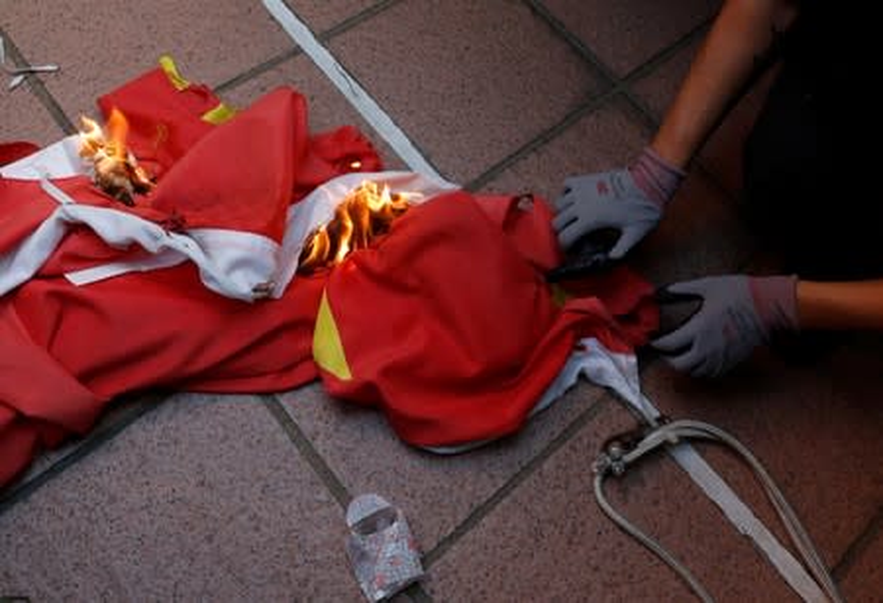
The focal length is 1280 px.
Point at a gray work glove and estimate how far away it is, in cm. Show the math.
Position in the image: (728, 321)
Endpoints: (664, 356), (795, 285)
Span in the image = sqrt((795 - 664)^2 + (356 - 285)^2) = 149 px
Actual span: about 17.6 cm
Distance = focal length * actual span / span in the image = 1280 * 17.6 / 149 = 151.2 cm
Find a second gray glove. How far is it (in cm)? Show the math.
Position in the image: (617, 203)
Endpoints: (556, 228), (683, 173)
Span in the image = sqrt((683 - 556)^2 + (228 - 173)^2) = 138 px
Actual span: about 17.4 cm
Distance = focal length * actual span / span in the image = 1280 * 17.4 / 138 = 161.4 cm
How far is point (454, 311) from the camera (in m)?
1.491
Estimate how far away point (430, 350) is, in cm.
148.8
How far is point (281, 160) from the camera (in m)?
1.525
